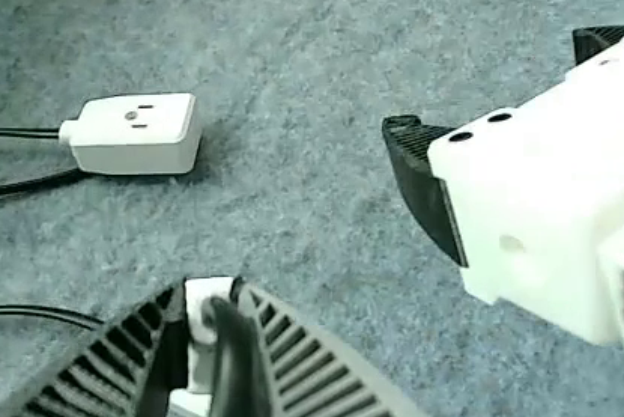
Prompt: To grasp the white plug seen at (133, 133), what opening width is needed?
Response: 3.4 cm

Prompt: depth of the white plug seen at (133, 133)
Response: 26.9 cm

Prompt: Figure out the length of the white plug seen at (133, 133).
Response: 5.9 cm

